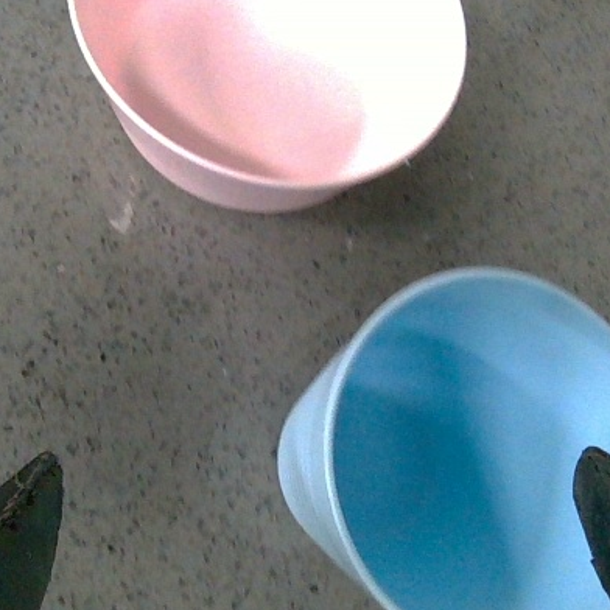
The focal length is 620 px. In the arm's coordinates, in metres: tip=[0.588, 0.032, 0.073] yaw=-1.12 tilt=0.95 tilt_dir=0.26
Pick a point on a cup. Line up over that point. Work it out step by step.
Cup: pixel (431, 445)
Where the gripper would land: (208, 519)
Offset right in the image ≈ 0.069 m
Offset up in the image ≈ 0.025 m
Image right, in the arm's axes = (cos(yaw), sin(yaw)) = (cos(-1.12), sin(-1.12)) = (0.436, -0.900)
Image up, in the arm's axes = (-sin(yaw), cos(yaw)) = (0.900, 0.436)
Move = offset right × image right + offset up × image up = 0.069 × (0.436, -0.900) + 0.025 × (0.900, 0.436) = (0.053, -0.051) m
New position = tip + move = (0.588, 0.032) + (0.053, -0.051) = (0.641, -0.019) m
Length of the move = √(0.053² + (-0.051)²) = 0.074 m
Lined up before moving (within 0.02 m)? 0.074 ≥ 0.02, so no
